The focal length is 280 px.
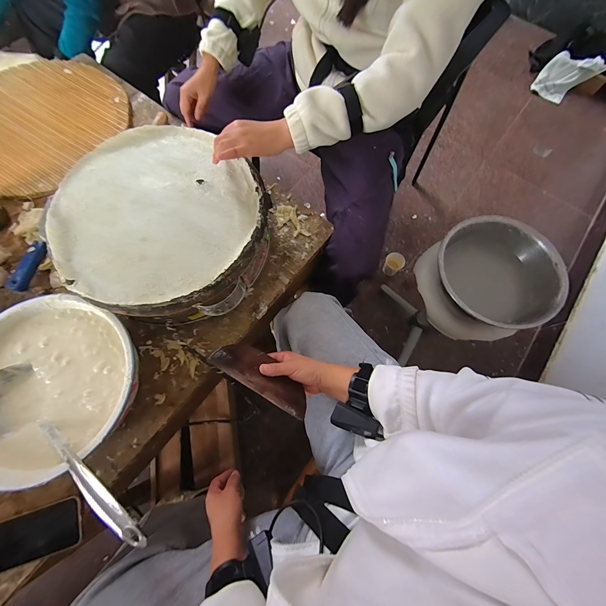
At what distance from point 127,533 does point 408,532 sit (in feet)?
1.14

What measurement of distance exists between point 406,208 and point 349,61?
80.4cm

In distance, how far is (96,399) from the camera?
47.1 centimetres

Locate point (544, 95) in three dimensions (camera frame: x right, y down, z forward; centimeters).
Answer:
(127.8, -109.6, 149.8)

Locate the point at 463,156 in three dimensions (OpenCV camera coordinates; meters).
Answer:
(0.803, -0.732, 1.412)

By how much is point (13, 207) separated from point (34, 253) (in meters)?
0.17

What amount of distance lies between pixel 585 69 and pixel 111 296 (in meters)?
2.33

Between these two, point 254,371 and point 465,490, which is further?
point 254,371

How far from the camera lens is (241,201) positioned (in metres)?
0.51

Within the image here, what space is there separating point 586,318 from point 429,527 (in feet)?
3.67

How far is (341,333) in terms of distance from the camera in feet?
1.76

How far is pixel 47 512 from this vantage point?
18.89 inches

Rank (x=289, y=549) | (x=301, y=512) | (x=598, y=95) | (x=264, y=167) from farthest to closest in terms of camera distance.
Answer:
(x=598, y=95), (x=264, y=167), (x=301, y=512), (x=289, y=549)

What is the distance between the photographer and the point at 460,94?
1500 millimetres

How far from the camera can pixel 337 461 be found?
1.530 ft

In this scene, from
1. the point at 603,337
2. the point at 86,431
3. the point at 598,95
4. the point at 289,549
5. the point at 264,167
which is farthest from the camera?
the point at 598,95

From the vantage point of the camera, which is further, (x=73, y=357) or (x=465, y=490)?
(x=73, y=357)

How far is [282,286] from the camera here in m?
0.63

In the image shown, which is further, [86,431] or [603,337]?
[603,337]

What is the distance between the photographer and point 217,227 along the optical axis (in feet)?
1.63

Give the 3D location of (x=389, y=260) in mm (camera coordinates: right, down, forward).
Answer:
(340, -168, 1112)

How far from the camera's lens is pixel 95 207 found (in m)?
0.50

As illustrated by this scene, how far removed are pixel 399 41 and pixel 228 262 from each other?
0.42 m
